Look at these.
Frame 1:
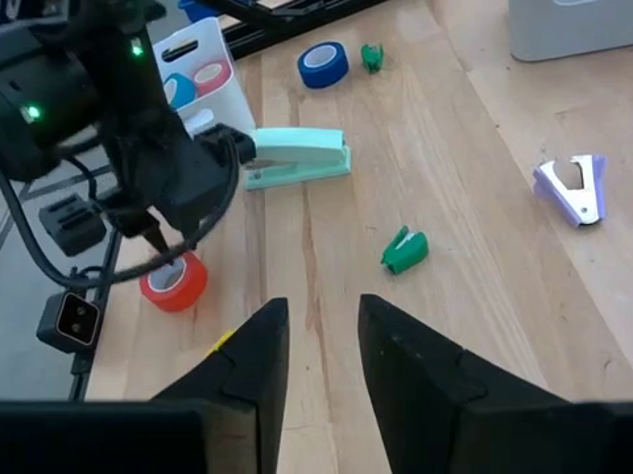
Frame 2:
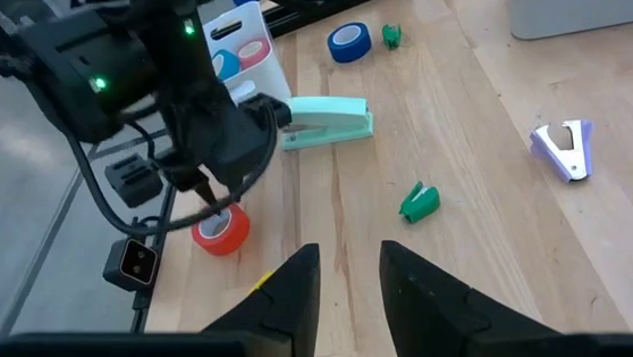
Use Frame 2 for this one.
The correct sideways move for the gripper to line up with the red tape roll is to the left.
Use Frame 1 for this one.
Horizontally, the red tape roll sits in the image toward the left.
